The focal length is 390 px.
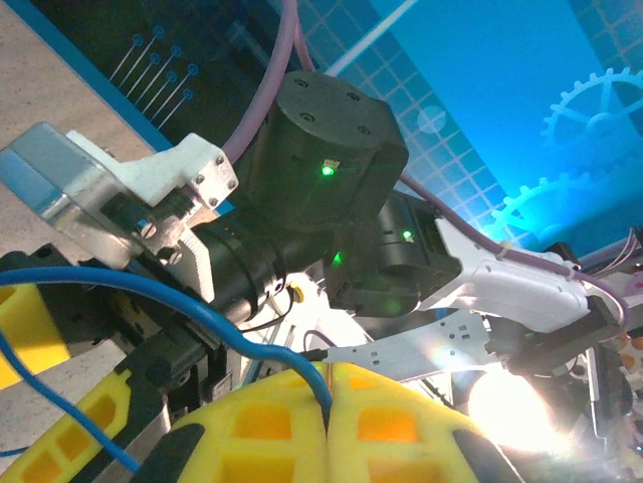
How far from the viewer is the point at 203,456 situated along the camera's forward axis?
0.183 ft

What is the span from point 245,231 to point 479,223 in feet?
1.904

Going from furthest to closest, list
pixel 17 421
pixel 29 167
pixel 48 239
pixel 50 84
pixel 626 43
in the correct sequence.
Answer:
pixel 50 84 → pixel 626 43 → pixel 48 239 → pixel 17 421 → pixel 29 167

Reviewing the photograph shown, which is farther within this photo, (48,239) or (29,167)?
(48,239)

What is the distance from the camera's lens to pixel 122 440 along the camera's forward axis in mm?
129

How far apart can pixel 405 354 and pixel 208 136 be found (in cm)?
50.5

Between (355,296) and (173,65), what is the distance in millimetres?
590

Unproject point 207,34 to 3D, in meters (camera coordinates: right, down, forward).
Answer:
(-0.180, -0.324, 0.611)

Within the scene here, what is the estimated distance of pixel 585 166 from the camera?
0.605 metres

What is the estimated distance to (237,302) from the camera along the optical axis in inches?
7.69

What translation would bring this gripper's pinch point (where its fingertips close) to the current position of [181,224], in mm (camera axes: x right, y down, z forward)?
(-50, -40, 43)

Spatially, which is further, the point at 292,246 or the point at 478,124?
the point at 478,124

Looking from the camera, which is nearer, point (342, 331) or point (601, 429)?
point (601, 429)

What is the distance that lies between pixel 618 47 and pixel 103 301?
0.663 metres

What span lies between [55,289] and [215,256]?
6.9 cm

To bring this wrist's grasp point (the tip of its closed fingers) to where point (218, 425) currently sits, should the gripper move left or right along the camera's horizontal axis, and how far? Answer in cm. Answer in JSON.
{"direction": "left", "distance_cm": 1.8}

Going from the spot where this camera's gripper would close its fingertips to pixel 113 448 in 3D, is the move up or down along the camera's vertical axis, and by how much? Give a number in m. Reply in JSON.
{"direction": "down", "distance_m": 0.033}

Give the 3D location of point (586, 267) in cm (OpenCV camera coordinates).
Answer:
(46.0, 4.5, 67.2)

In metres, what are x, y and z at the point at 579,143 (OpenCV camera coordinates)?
(0.392, -0.148, 0.589)

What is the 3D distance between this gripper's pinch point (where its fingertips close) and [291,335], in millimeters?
620

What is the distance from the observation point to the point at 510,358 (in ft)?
1.299

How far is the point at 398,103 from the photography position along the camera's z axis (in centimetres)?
61.0

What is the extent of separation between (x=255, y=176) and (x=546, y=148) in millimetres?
572

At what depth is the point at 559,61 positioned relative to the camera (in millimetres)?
537

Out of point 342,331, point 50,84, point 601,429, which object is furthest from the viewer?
point 342,331

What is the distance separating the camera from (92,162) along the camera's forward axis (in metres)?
0.118

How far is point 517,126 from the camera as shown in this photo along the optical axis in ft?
1.944
